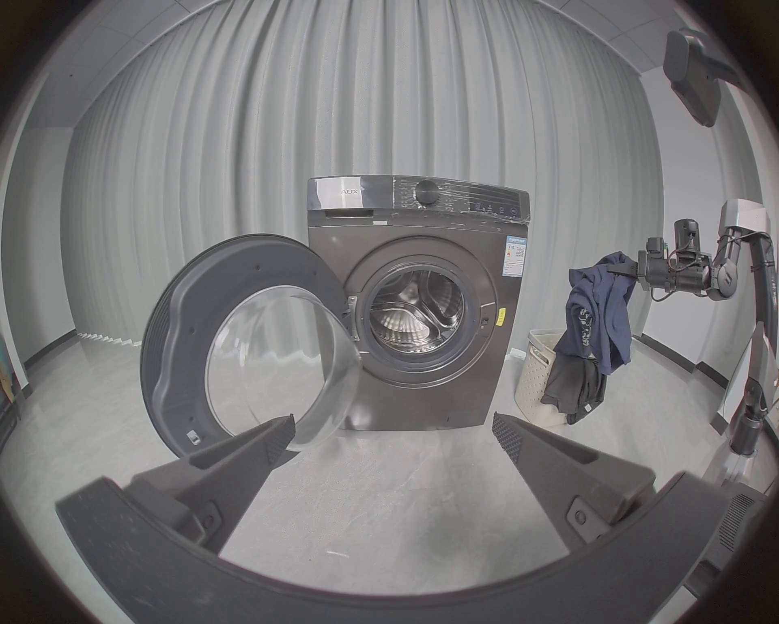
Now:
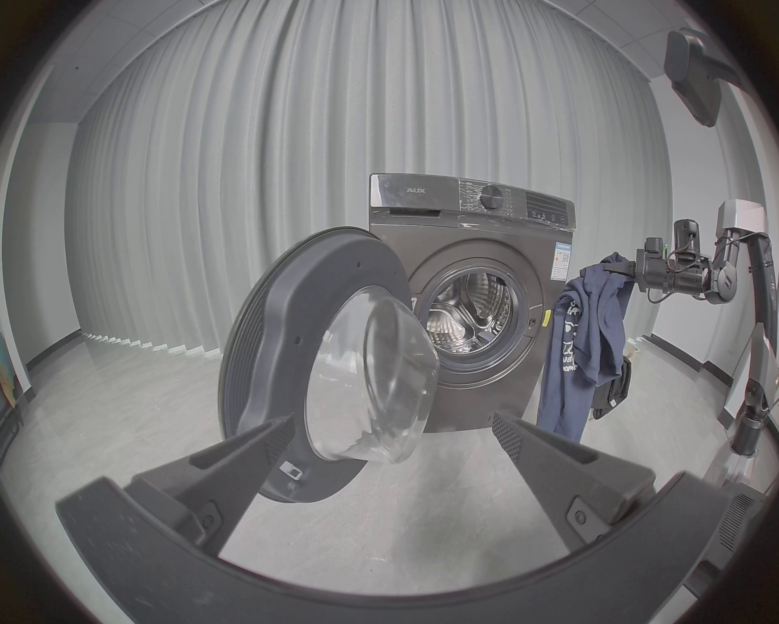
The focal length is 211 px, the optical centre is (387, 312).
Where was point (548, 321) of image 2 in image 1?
[503, 320]
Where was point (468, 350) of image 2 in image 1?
[426, 349]
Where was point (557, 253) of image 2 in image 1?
[509, 248]
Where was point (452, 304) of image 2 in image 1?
[413, 303]
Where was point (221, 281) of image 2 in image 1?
hidden
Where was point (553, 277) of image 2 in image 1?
[505, 273]
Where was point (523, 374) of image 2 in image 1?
[481, 375]
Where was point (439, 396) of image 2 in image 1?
[391, 395]
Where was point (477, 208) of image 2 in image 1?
[412, 205]
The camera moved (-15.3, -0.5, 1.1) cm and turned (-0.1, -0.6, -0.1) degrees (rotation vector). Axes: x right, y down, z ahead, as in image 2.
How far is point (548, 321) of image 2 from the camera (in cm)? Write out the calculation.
In image 1: (503, 320)
Lens distortion: too large to triangulate
Depth ≈ 56.6 cm
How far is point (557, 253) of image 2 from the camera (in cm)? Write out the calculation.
In image 1: (509, 248)
Lens distortion: too large to triangulate
Depth ≈ 49.5 cm
